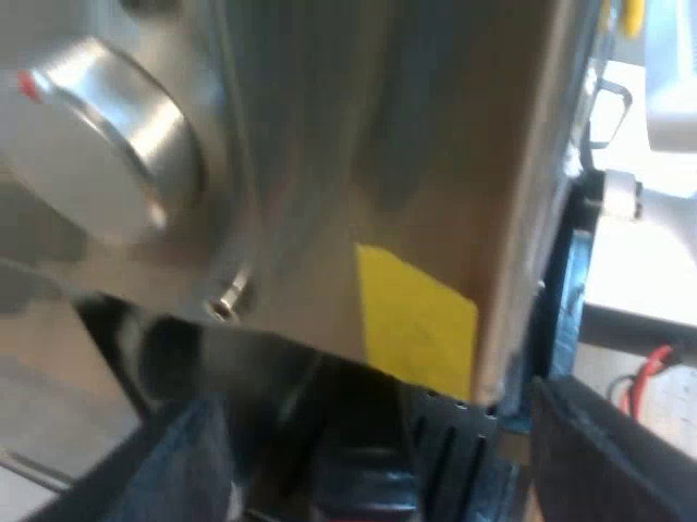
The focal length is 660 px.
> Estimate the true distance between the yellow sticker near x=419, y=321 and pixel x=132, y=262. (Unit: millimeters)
Around 75 mm.
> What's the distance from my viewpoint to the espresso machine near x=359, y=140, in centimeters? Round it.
Maybe 11 cm.
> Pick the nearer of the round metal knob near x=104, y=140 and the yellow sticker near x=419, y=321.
It's the round metal knob.
